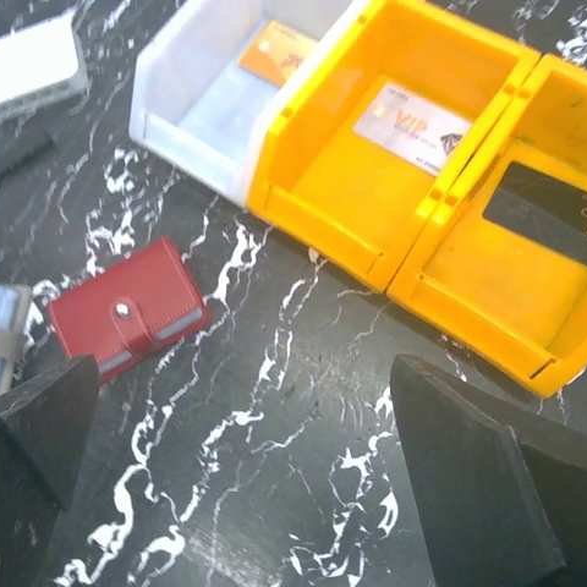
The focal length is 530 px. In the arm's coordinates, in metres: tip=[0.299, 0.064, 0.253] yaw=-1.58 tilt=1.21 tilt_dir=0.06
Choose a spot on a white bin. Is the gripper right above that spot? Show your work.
White bin: at (208, 107)
Spot straight below the gripper: (299, 434)
Offset right in the picture ≈ -0.068 m
Offset up in the picture ≈ 0.276 m
Picture right, in the arm's axes = (cos(yaw), sin(yaw)) = (cos(-1.58), sin(-1.58)) = (-0.009, -1.000)
Picture up, in the arm's axes = (-sin(yaw), cos(yaw)) = (1.000, -0.009)
Move = offset right × picture right + offset up × picture up = -0.068 × (-0.009, -1.000) + 0.276 × (1.000, -0.009) = (0.277, 0.066) m
Goal = tip + move = (0.299, 0.064) + (0.277, 0.066) = (0.576, 0.130) m
Length of the move = √(0.277² + 0.066²) = 0.285 m
Lined up (within 0.02 m)? 0.285 ≥ 0.02, so no
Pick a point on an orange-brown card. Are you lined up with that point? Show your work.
Orange-brown card: at (280, 48)
Spot straight below the gripper: (299, 434)
Offset right in the picture ≈ -0.003 m
Offset up in the picture ≈ 0.325 m
Picture right, in the arm's axes = (cos(yaw), sin(yaw)) = (cos(-1.58), sin(-1.58)) = (-0.009, -1.000)
Picture up, in the arm's axes = (-sin(yaw), cos(yaw)) = (1.000, -0.009)
Move = offset right × picture right + offset up × picture up = -0.003 × (-0.009, -1.000) + 0.325 × (1.000, -0.009) = (0.325, 0.000) m
Goal = tip + move = (0.299, 0.064) + (0.325, 0.000) = (0.624, 0.064) m
Length of the move = √(0.325² + 0.000²) = 0.325 m
Lined up (within 0.02 m)? 0.325 ≥ 0.02, so no
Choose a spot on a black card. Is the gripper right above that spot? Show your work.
Black card: at (539, 207)
Spot straight below the gripper: (299, 434)
Offset right in the picture ≈ 0.184 m
Offset up in the picture ≈ 0.157 m
Picture right, in the arm's axes = (cos(yaw), sin(yaw)) = (cos(-1.58), sin(-1.58)) = (-0.009, -1.000)
Picture up, in the arm's axes = (-sin(yaw), cos(yaw)) = (1.000, -0.009)
Move = offset right × picture right + offset up × picture up = 0.184 × (-0.009, -1.000) + 0.157 × (1.000, -0.009) = (0.155, -0.185) m
Goal = tip + move = (0.299, 0.064) + (0.155, -0.185) = (0.454, -0.121) m
Length of the move = √(0.155² + (-0.185)²) = 0.241 m
Lined up (within 0.02 m)? 0.241 ≥ 0.02, so no
